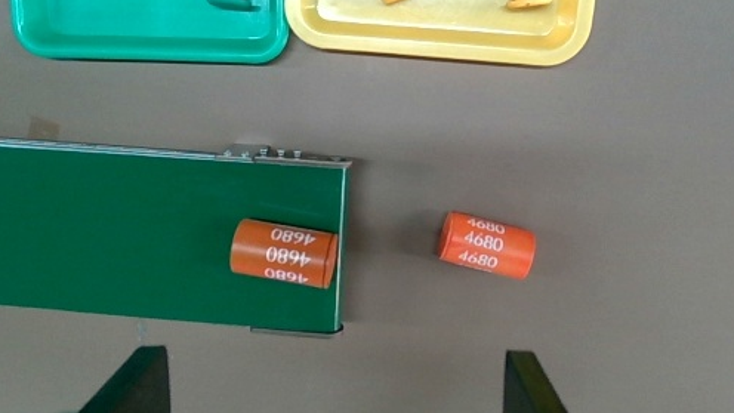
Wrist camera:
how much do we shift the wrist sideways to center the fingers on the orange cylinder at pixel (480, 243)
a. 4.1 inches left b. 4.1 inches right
b
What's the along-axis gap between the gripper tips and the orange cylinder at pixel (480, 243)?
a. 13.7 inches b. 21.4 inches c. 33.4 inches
a
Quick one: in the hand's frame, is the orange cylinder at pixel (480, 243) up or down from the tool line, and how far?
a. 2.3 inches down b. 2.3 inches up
a
